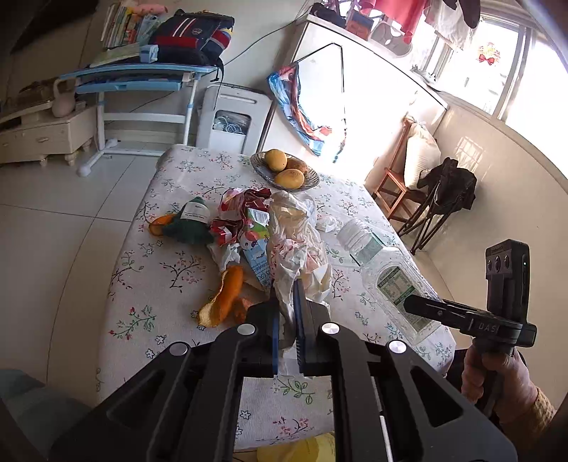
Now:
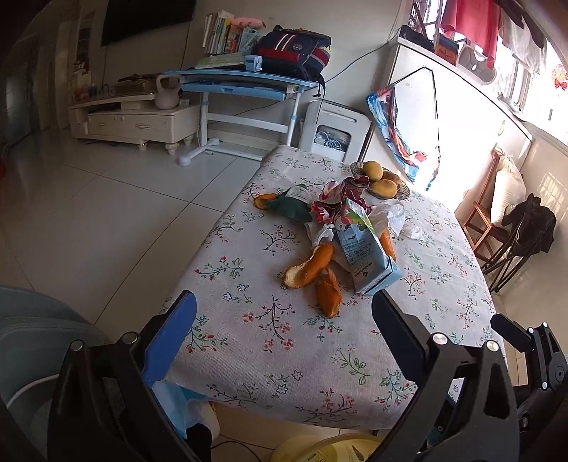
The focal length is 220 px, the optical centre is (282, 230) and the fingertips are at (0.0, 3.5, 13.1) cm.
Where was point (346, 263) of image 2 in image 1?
[259, 285]
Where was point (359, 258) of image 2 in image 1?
[272, 279]
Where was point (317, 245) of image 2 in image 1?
[224, 270]
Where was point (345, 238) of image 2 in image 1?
[253, 257]
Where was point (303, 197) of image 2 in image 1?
[200, 216]
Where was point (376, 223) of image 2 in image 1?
[285, 224]
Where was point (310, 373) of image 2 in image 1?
[256, 409]
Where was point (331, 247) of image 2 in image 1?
[240, 270]
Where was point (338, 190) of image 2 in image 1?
[238, 203]
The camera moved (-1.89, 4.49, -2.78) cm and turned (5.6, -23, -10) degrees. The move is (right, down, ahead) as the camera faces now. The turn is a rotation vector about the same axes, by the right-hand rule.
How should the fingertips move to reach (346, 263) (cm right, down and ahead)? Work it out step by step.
In image 1: (259, 285)
Lens distortion: small
With the camera's turn undone = (259, 285) rotated by (-5.6, 23, 10) degrees = (338, 314)
Shift in y = 314 - 263 = 51 px
Pixels from centre = 314 - 230 = 84 px
Depth = (focal length * move down - pixels from centre * move ahead) / shift = (220 * 4.49 - 84 * (-2.78)) / 51 = (987.8 - (-233.52)) / 51 = 1221.32 / 51 = 23.9 cm
Right of the camera ≈ 7.2 cm
Down from the camera ≈ 3.7 cm
Offset = (right, down, depth) - fingertips = (7.2, 3.7, 23.9) - (0.0, 3.5, 13.1) = (7.2, 0.2, 10.8) cm
Is that point where the fingertips would close? no
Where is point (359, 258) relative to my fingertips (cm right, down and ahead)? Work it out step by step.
In image 1: (272, 279)
Lens distortion: small
With the camera's turn undone = (272, 279) rotated by (-5.6, 23, 10) degrees = (353, 311)
Shift in y = 311 - 258 = 53 px
Pixels from centre = 311 - 230 = 81 px
Depth = (focal length * move down - pixels from centre * move ahead) / shift = (220 * 4.49 - 81 * (-2.78)) / 53 = (987.8 - (-225.18)) / 53 = 1212.98 / 53 = 22.9 cm
Right of the camera ≈ 8.4 cm
Down from the camera ≈ 3.0 cm
Offset = (right, down, depth) - fingertips = (8.4, 3.0, 22.9) - (0.0, 3.5, 13.1) = (8.4, -0.5, 9.8) cm
Is that point where the fingertips would close? no
